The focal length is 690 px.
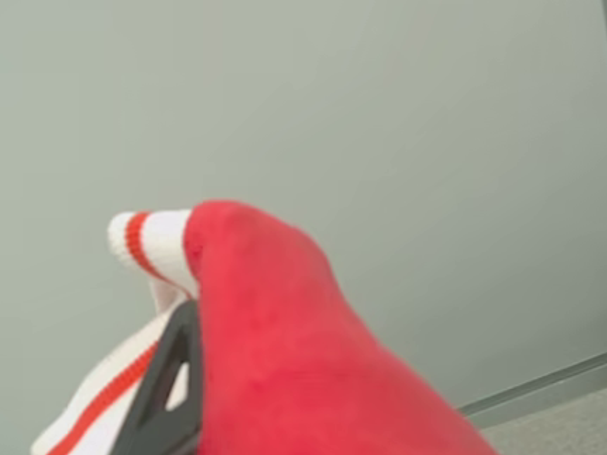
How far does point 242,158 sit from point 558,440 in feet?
0.99

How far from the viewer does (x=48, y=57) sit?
1.566 ft

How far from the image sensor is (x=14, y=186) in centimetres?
52.3

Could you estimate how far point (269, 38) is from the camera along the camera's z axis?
0.50 m

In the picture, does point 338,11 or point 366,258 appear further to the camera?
point 366,258

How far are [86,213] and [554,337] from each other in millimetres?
457

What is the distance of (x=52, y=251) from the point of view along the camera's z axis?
1.832 feet

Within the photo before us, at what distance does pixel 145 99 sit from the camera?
0.51 meters

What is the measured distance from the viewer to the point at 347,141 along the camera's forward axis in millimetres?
552

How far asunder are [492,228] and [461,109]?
0.12 m

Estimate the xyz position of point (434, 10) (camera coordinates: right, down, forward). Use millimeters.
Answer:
(88, -150, 511)

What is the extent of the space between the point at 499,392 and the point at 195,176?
0.40 meters

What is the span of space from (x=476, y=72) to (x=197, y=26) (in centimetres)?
20.7

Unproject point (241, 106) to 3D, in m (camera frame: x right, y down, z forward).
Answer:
(-0.048, -0.090, 0.522)

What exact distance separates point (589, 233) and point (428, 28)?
24.5 centimetres

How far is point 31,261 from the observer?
559 mm

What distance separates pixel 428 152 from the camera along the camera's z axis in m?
0.57

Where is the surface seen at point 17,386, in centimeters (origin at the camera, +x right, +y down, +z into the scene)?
(-27.6, 15.3, 62.7)

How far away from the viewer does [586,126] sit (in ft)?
1.91
